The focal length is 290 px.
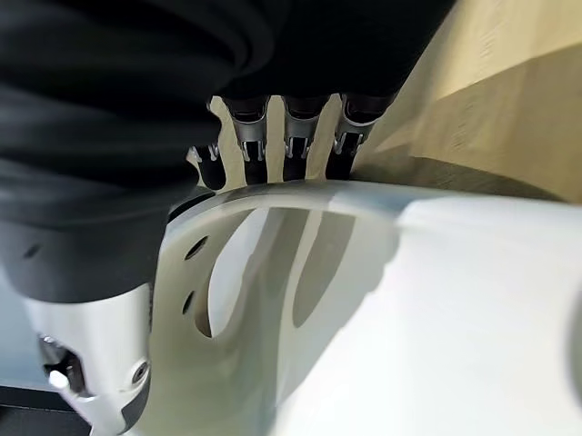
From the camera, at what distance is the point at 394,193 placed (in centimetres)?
10.3

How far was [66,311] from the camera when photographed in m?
0.062

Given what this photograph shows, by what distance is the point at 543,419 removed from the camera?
74 millimetres

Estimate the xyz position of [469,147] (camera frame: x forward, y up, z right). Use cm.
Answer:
(13.6, 4.0, 9.1)

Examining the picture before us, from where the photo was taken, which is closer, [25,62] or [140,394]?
[25,62]

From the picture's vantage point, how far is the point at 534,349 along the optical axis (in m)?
0.079

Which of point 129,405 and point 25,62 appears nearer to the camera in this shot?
point 25,62

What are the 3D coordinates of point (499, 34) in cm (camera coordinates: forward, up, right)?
(13.4, 9.3, 10.5)

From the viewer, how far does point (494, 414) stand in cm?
8.0

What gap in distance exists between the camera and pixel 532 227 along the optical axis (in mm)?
75

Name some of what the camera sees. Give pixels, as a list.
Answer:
- white strap [273,203]

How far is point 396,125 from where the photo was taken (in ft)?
0.557

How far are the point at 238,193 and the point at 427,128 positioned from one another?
110 millimetres

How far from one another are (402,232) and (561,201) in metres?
0.066

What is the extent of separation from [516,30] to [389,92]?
96 millimetres

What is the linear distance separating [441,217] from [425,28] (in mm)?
52

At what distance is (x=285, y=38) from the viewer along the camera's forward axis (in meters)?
0.060

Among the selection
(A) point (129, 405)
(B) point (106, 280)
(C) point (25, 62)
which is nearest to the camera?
(C) point (25, 62)
